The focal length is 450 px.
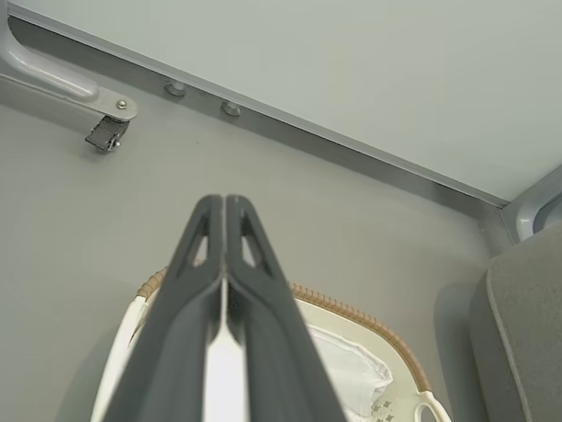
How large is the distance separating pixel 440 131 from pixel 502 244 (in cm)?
29.6

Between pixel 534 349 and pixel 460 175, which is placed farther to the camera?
pixel 460 175

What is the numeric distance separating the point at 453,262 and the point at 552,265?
0.850 ft

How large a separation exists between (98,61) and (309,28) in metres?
0.36

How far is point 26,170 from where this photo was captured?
0.53 meters

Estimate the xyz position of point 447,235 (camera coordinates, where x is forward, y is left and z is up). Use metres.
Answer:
(0.880, -0.303, -0.044)

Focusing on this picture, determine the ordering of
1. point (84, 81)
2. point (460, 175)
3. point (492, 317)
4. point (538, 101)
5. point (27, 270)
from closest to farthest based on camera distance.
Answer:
point (27, 270) → point (84, 81) → point (492, 317) → point (538, 101) → point (460, 175)

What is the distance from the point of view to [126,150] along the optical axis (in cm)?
63.3

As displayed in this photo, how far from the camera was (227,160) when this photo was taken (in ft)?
2.36

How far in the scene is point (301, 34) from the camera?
0.63m

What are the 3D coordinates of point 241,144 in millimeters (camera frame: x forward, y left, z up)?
(758, 65, 113)

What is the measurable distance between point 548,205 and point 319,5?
0.59 meters

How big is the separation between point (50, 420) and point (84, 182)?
29.2 cm

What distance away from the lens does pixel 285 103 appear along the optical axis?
2.362 ft

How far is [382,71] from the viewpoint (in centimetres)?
67.8

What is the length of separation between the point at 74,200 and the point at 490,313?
562mm

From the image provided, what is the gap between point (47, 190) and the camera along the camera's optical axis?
0.53 m

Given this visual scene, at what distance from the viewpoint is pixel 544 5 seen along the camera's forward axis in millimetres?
607

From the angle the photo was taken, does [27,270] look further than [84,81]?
No

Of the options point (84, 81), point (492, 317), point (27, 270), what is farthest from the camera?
point (492, 317)

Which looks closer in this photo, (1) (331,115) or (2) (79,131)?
(2) (79,131)

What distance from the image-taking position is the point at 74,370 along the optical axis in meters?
0.44

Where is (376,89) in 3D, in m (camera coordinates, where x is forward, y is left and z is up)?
(0.702, -0.145, 0.186)
